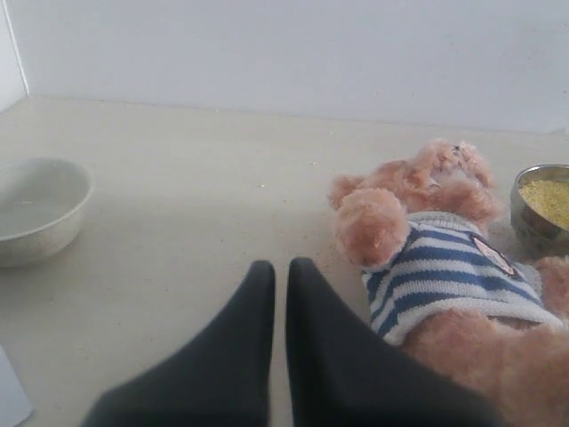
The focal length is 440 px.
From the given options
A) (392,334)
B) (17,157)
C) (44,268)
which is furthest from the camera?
(17,157)

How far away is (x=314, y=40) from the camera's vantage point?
647 mm

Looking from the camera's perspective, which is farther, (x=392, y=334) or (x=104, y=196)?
(x=104, y=196)

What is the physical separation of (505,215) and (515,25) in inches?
11.62

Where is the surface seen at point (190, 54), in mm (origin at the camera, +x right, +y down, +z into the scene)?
(-141, -213, 675)

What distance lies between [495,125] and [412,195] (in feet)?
1.423

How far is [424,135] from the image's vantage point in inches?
26.32

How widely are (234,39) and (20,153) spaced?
0.331 meters

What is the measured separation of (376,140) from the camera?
64.9 cm

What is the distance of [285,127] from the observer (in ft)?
2.205

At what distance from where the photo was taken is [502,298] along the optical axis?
272 mm

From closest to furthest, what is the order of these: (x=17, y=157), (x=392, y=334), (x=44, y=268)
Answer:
(x=392, y=334) → (x=44, y=268) → (x=17, y=157)

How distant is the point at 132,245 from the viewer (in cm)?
42.4

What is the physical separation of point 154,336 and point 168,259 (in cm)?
8.9

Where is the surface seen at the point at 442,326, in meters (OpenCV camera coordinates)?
(0.089, 0.075, 0.247)

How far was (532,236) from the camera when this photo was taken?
402 millimetres

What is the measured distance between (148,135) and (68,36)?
214mm

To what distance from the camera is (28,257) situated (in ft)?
1.243

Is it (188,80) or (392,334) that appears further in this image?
(188,80)

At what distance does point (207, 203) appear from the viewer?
1.606ft

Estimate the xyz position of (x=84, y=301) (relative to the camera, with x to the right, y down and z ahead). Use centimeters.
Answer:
(-16.3, 8.8, 36.1)

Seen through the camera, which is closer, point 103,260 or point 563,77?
point 103,260

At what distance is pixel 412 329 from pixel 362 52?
19.29 inches
